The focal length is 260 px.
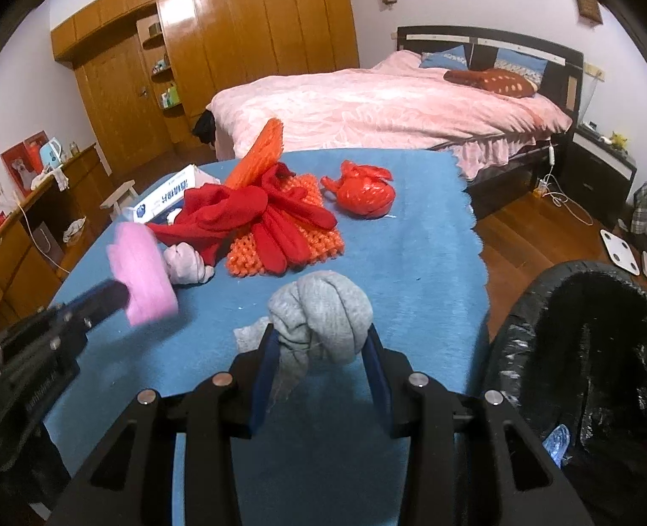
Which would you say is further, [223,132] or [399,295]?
[223,132]

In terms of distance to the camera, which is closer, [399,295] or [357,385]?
[357,385]

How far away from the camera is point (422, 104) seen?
61.8cm

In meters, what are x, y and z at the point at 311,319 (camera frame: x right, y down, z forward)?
(-0.005, 0.023, 0.103)

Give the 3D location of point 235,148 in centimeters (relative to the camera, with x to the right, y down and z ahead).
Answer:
(-20.7, -27.4, 54.9)

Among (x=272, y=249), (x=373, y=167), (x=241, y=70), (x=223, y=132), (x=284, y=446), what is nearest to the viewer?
(x=284, y=446)

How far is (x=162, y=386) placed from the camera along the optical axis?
0.495 feet

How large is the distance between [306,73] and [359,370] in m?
3.38

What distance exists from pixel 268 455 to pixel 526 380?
0.493 feet

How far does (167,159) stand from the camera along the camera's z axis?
2.50m

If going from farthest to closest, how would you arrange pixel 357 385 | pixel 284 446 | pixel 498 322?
pixel 498 322 > pixel 357 385 > pixel 284 446

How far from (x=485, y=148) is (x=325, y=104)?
598mm

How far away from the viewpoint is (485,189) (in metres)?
0.82

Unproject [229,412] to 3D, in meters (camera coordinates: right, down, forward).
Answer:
(-0.027, 0.044, 0.063)

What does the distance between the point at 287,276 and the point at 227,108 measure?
830 millimetres

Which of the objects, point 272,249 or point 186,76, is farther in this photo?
point 186,76

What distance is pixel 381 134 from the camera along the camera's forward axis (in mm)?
573

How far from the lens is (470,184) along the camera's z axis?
2.461 ft

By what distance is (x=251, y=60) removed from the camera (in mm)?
2169

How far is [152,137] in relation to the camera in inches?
99.10

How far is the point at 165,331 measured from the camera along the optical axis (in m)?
0.19

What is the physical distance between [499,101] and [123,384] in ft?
4.44

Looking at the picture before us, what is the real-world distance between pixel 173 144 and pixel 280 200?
326.4 cm
